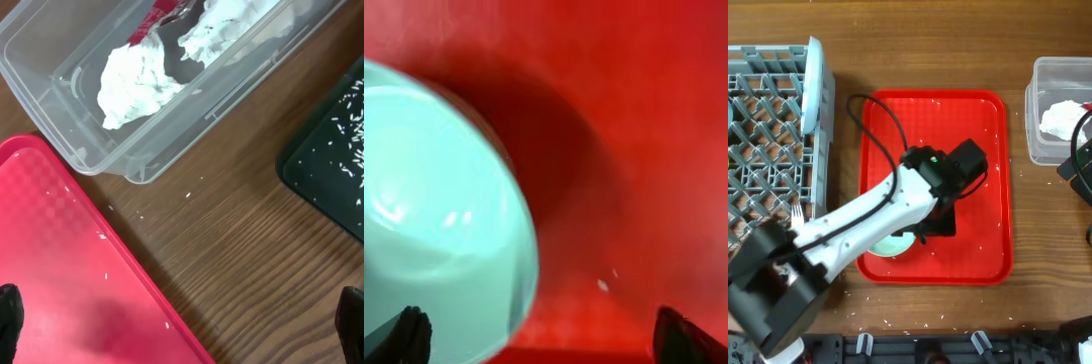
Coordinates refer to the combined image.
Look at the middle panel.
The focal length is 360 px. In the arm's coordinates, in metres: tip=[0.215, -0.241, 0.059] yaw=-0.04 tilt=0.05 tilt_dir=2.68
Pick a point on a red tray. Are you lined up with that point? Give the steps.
Red tray: at (718, 165)
Spot straight below the gripper: (548, 212)
Error right in the image ≈ 0.068 m
Error up in the image ≈ 0.024 m
Image right, in the arm's axes = (cos(yaw), sin(yaw)) = (cos(-0.04), sin(-0.04)) = (0.999, -0.040)
Image up, in the arm's axes = (-sin(yaw), cos(yaw)) = (0.040, 0.999)
Move = error right * image right + error up * image up = 0.068 * (0.999, -0.040) + 0.024 * (0.040, 0.999) = (0.069, 0.021) m
Target = tip + move = (0.215, -0.241) + (0.069, 0.021) = (0.284, -0.220) m
Distance to move = sqrt(0.069^2 + 0.021^2) = 0.072 m
Lined up (within 0.02 m)? 0.072 >= 0.02, so no
